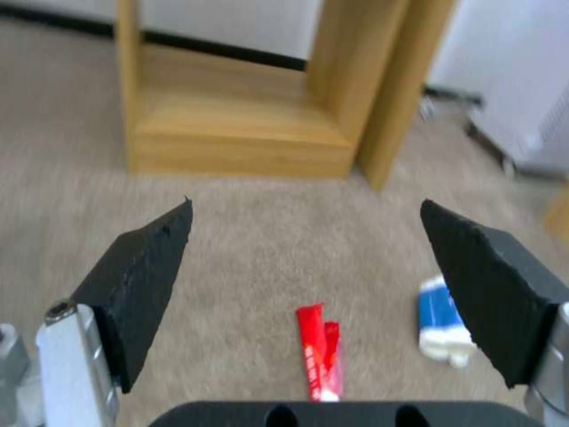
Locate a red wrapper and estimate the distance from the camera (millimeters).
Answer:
(320,351), 472 millimeters

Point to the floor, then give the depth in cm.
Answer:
(249,267), 57.0 cm

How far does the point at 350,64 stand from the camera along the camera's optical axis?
2.508ft

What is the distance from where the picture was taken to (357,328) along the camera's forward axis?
0.54 metres

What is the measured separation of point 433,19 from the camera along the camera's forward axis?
62.6 cm

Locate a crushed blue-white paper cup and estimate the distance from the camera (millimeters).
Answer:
(438, 326), 521 millimeters

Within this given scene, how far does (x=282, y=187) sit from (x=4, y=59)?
0.81 metres

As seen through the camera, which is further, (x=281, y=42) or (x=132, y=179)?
(x=281, y=42)

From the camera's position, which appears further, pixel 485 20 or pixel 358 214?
pixel 485 20

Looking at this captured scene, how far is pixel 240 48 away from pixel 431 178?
820mm

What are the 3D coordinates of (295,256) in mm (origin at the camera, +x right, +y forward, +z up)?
(21, 615, -70)

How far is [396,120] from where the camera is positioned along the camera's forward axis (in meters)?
0.74

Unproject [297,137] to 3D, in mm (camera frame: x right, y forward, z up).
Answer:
(30, 739, 146)

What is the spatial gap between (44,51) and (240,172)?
694mm

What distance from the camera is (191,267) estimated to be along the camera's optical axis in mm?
537

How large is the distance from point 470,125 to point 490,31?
43.3 centimetres

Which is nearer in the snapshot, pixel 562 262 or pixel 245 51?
pixel 562 262

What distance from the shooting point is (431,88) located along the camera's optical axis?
154.4 centimetres

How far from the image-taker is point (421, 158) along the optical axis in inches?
41.88

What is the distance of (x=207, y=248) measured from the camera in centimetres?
57.3
